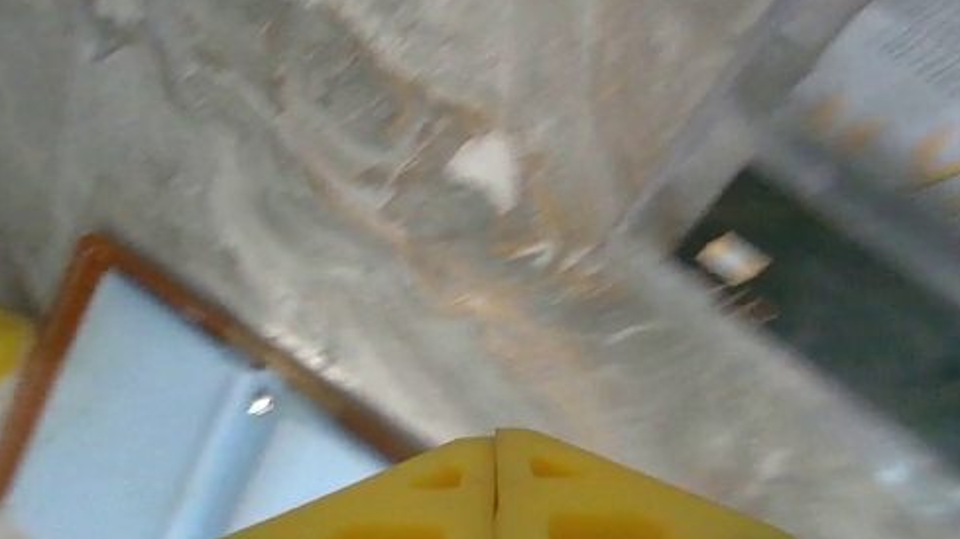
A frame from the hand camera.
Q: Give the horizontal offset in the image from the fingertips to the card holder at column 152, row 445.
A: Should be 10.4 centimetres to the left.
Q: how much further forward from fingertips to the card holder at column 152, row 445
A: 10.9 centimetres or so.
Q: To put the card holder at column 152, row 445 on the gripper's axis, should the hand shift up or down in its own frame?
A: Shift down.
